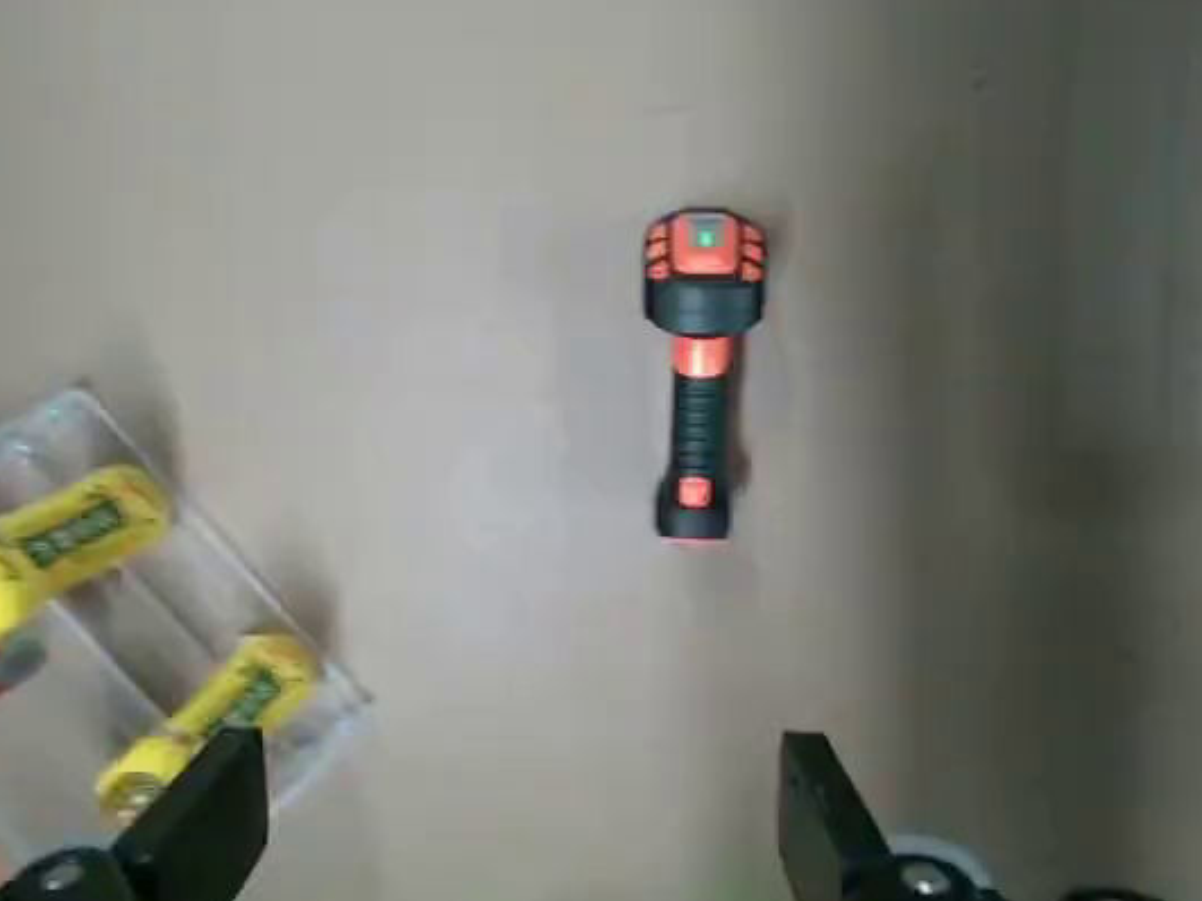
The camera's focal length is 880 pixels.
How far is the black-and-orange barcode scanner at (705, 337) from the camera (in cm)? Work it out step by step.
True size: about 19.3 cm
Opposite edges: (705, 209), (705, 539)
Size in the image = 539 - 209 = 330 px
Distance from the camera = focal length * true size / size in the image = 880 * 19.3 / 330 = 51.5 cm
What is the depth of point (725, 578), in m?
0.61
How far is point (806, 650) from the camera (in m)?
0.61
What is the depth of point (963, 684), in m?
0.61
